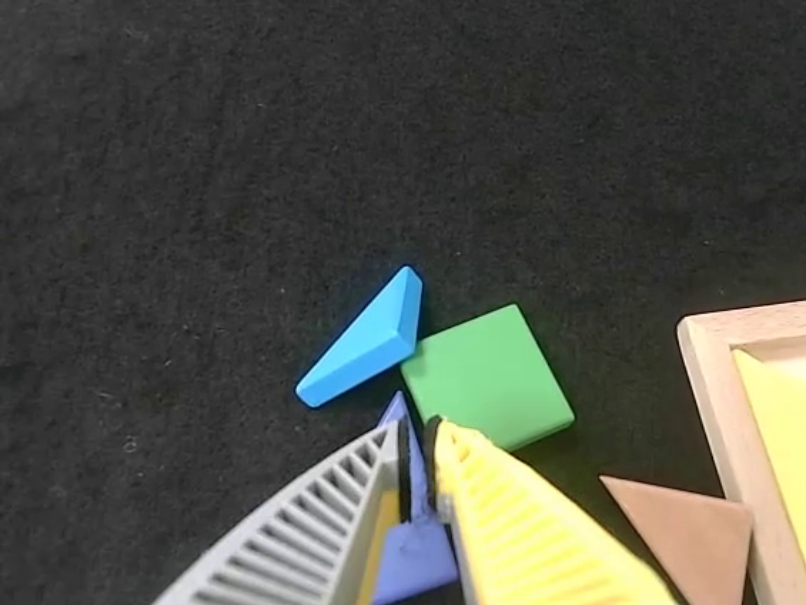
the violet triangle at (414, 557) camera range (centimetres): 15
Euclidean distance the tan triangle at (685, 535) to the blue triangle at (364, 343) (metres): 0.09
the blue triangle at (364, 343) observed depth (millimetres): 165
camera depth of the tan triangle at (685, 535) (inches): 6
